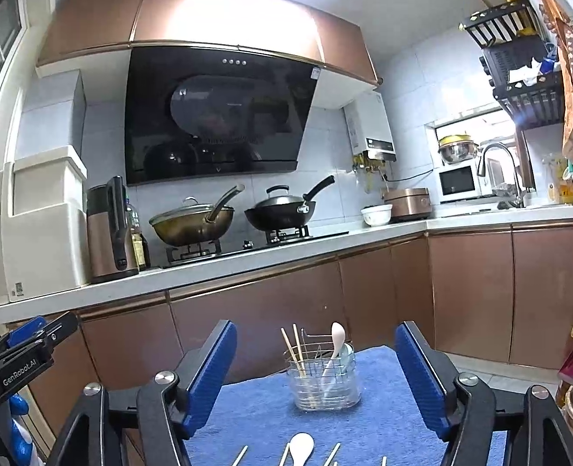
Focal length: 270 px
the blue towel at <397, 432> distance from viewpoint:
35.0 centimeters.
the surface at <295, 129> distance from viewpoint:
130.9 centimeters.
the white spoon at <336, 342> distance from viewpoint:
49.4 centimeters.
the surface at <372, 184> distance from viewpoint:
183.6 centimeters.
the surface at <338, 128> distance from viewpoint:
173.0 centimeters.
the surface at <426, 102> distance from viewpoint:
160.7 centimeters.
